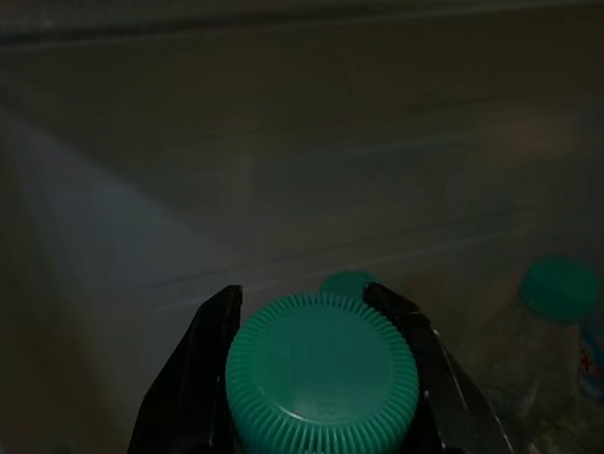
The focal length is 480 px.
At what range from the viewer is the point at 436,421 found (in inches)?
2.71

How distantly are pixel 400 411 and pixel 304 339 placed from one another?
1.8 cm

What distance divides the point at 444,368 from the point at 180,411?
0.041m

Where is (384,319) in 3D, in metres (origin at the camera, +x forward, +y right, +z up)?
(0.082, 0.014, -0.016)

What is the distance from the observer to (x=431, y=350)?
0.079m

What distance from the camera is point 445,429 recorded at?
0.223 feet

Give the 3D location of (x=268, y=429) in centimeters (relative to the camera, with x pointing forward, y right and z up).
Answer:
(6.5, -0.5, -2.8)

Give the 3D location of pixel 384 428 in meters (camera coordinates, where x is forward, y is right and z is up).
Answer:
(0.067, 0.012, -0.028)

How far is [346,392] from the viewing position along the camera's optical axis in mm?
69

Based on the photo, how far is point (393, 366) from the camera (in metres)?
0.073

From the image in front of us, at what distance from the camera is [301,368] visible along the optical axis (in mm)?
72

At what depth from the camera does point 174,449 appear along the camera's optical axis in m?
0.064

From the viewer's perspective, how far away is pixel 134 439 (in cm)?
6.6

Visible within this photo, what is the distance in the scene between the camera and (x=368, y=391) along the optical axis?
7.0 cm
